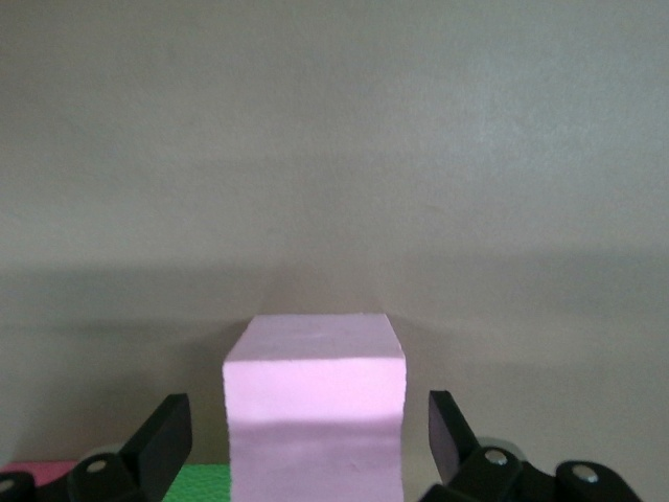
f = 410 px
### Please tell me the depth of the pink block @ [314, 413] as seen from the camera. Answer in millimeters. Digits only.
129

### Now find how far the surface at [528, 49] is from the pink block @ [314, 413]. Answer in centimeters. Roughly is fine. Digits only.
18

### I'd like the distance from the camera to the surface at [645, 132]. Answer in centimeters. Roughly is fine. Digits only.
18

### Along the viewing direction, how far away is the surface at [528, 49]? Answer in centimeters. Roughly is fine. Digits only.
18

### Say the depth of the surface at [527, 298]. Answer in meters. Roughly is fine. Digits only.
0.19

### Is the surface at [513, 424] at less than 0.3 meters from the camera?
yep

